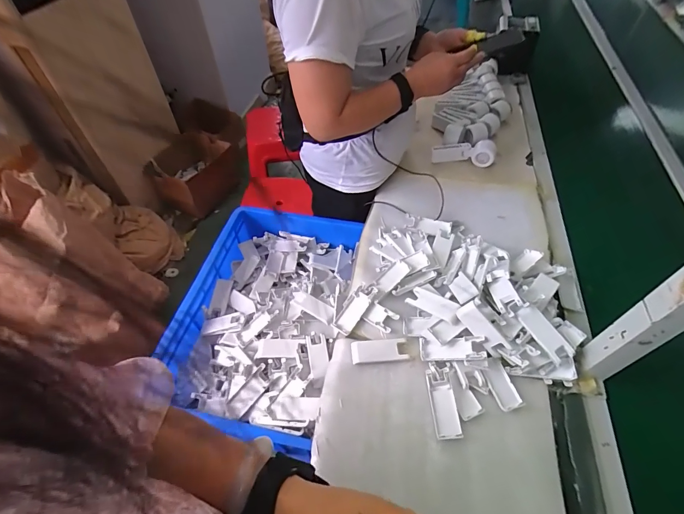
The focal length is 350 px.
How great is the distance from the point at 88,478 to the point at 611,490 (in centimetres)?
64.9

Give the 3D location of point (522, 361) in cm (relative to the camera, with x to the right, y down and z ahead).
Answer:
(29.4, 17.0, 57.1)

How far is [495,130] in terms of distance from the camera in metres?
1.031

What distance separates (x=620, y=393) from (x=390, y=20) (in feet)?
2.716

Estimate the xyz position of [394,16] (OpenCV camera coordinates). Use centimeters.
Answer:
(9.1, -41.3, 60.3)

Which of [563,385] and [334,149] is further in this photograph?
[334,149]

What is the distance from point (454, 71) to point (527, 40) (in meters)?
0.735

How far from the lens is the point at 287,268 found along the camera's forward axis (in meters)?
0.894

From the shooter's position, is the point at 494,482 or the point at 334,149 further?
the point at 334,149

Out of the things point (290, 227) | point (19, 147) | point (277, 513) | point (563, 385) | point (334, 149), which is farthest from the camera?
point (19, 147)

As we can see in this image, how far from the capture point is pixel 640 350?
0.505m

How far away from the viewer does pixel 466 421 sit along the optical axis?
0.556m

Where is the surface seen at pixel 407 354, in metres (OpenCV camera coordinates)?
(0.116, 0.170, 0.617)

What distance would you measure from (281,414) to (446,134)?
821 mm

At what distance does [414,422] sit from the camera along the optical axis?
563 millimetres

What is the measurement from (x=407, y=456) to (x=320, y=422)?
0.142m

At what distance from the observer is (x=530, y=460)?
1.712 ft

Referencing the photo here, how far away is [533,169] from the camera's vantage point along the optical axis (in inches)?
36.99

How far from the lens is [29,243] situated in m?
1.082

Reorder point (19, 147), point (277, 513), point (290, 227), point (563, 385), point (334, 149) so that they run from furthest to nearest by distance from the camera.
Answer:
point (19, 147) > point (290, 227) > point (334, 149) > point (563, 385) > point (277, 513)

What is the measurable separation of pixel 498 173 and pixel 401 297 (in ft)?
1.665

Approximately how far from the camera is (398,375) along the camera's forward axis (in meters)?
0.604

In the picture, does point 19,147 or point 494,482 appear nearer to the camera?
point 494,482
